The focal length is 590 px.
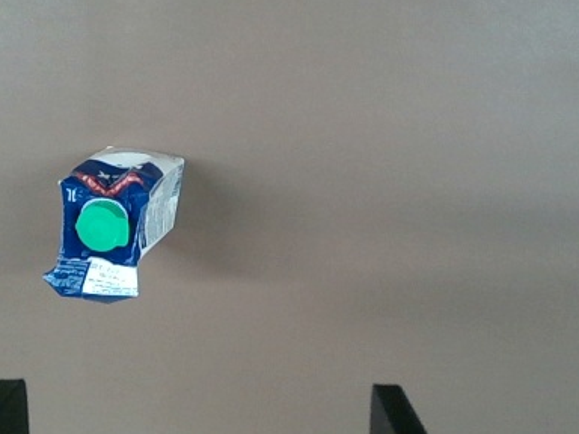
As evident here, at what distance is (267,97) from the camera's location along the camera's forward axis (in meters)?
0.545

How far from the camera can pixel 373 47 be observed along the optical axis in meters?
0.542

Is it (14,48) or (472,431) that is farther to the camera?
(472,431)

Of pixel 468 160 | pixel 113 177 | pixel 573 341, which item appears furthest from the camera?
pixel 573 341

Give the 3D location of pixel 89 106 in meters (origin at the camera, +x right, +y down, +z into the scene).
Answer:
(-0.189, -0.105, 0.533)

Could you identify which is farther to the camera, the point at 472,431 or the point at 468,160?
the point at 472,431

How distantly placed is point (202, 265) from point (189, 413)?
0.162 metres

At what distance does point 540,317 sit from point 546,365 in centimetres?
5.4

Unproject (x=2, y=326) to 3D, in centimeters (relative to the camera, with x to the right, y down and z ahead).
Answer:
(-29.1, 11.1, 57.5)

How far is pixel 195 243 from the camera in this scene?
57.1 cm

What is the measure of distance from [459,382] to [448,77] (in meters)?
0.311

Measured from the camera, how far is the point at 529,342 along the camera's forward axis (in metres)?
0.623

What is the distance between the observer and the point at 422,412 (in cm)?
63.2

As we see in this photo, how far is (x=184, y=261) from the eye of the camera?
0.574 m

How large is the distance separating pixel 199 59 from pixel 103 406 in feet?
1.207

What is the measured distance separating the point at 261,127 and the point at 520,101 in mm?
247

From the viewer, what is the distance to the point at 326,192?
57.0 centimetres

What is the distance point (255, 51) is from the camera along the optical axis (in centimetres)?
53.5

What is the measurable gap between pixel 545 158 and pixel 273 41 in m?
0.285

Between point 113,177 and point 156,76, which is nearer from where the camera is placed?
point 113,177

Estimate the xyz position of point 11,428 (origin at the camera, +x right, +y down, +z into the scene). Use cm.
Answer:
(-6.8, 5.1, 13.9)

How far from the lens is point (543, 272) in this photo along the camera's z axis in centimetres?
60.6

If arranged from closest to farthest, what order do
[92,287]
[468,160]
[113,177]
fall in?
[92,287], [113,177], [468,160]
